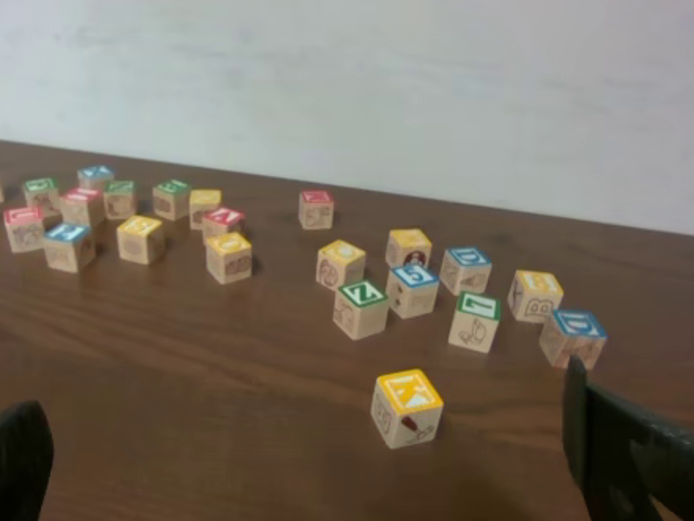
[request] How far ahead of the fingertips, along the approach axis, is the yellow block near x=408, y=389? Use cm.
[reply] 17.0 cm
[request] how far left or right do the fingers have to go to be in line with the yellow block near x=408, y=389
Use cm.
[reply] 6.5 cm to the right
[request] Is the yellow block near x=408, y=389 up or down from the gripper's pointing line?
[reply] down
